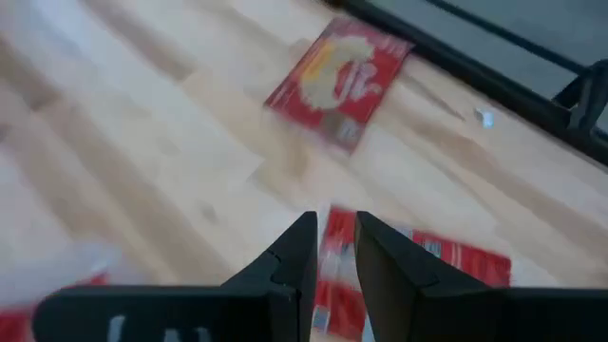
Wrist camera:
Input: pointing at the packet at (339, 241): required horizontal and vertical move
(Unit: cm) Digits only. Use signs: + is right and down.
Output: 1.6, 9.4
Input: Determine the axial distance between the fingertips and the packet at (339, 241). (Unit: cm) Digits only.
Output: 13.5
